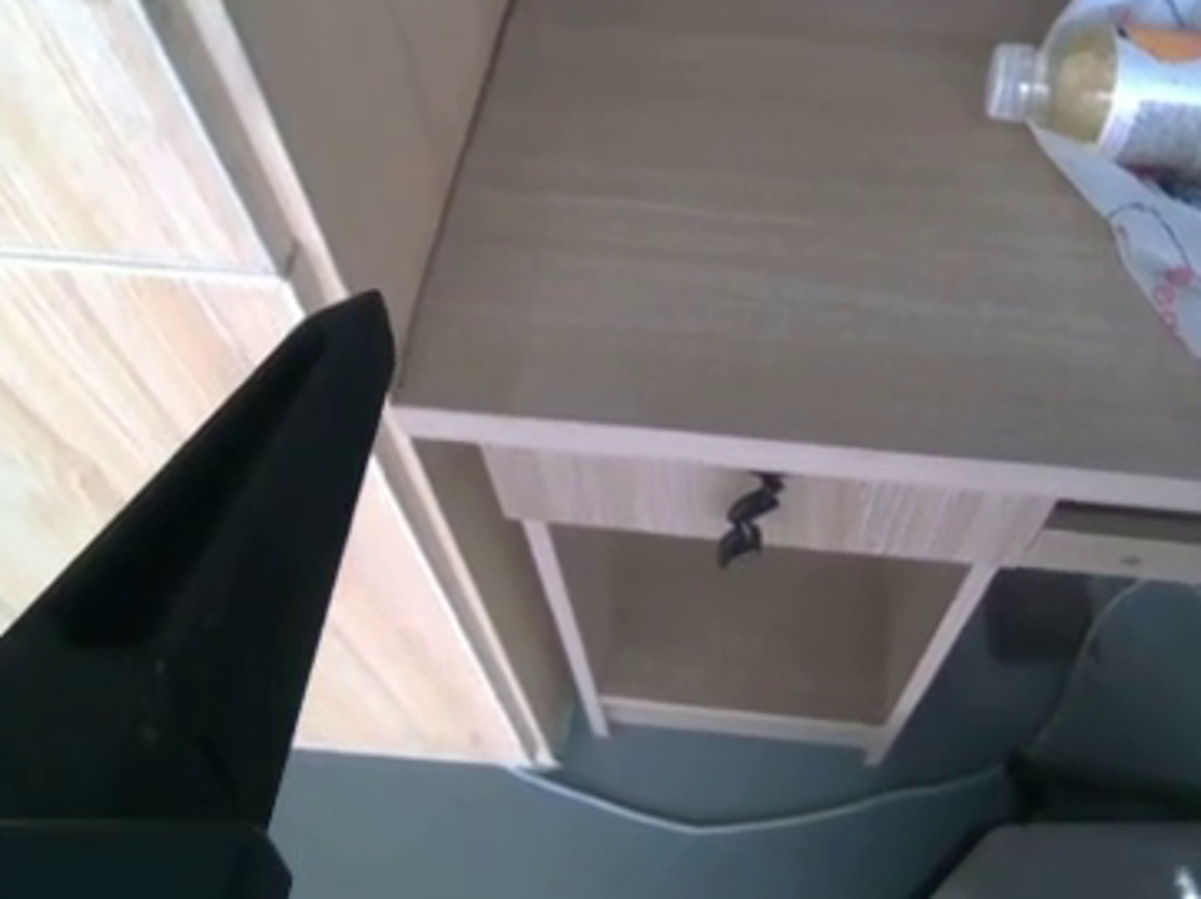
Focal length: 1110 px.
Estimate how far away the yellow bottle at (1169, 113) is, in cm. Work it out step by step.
Physical size ≈ 6.9 cm
Edge pixels: (1164, 169), (1178, 31)
Size in the image = sqrt((1178 - 1164)^2 + (169 - 31)^2) = 139 px
Depth = focal length * physical size / size in the image = 1110 * 6.9 / 139 = 55.1 cm
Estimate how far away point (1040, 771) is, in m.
1.117
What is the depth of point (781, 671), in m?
1.061
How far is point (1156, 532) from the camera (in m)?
0.590
